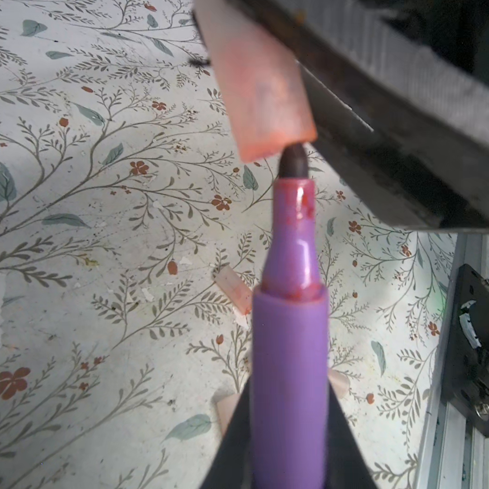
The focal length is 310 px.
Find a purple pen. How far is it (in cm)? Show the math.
Position in the image: (290, 366)
Edge pixels: (253, 317), (328, 317)
Span in pixels = 328 − 253 = 75 px
Actual span ≈ 1.4 cm
Distance from the camera = focal length × actual span / span in pixels = 310 × 1.4 / 75 = 5.8 cm
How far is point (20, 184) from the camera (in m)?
0.21
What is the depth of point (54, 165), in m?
0.23
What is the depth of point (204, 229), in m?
0.27
